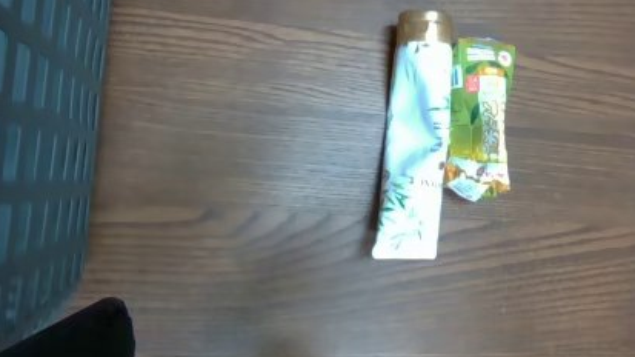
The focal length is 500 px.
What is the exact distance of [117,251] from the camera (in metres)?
0.43

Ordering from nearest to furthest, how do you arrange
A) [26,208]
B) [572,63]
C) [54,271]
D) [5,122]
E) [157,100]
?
[5,122], [26,208], [54,271], [157,100], [572,63]

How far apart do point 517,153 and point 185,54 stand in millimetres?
312

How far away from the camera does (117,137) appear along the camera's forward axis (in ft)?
1.41

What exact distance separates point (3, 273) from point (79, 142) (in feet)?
0.41

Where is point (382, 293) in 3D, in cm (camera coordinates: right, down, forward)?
(5.8, 10.1, 44.5)

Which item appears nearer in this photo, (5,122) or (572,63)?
(5,122)

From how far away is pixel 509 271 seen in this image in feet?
1.49

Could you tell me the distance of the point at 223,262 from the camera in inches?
17.13

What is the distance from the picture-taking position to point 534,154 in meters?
0.46

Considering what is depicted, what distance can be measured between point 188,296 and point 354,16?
0.28 metres

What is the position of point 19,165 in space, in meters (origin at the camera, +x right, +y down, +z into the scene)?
(-0.137, -0.007, 0.251)

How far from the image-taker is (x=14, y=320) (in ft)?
0.87

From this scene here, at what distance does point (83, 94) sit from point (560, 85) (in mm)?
409

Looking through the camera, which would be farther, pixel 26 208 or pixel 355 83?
pixel 355 83

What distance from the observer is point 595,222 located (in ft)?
1.51

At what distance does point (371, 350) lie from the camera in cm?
44.3

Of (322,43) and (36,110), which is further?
(322,43)

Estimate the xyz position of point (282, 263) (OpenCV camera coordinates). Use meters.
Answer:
(-0.028, 0.072, 0.439)

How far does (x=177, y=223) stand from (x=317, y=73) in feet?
0.57

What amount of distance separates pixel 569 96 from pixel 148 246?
408 millimetres

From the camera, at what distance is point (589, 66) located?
463mm

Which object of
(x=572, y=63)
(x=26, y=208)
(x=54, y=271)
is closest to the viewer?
(x=26, y=208)
